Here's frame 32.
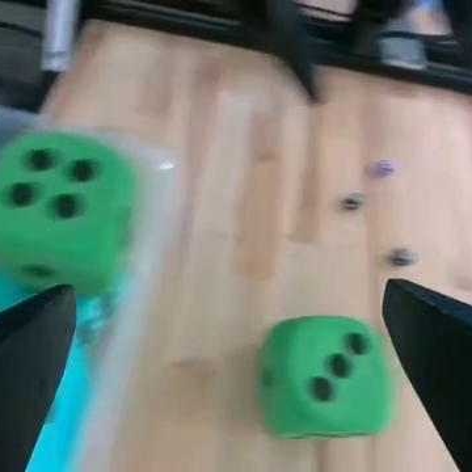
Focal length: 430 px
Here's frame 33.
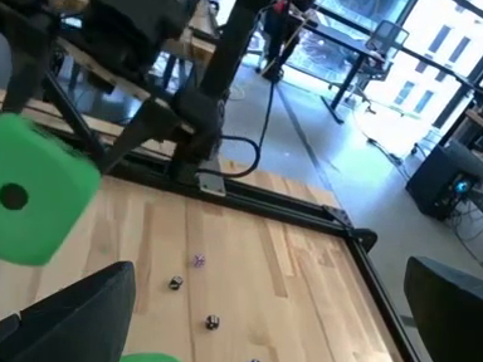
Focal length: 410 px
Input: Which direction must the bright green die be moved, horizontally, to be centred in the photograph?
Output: Right
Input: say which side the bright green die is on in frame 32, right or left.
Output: Right
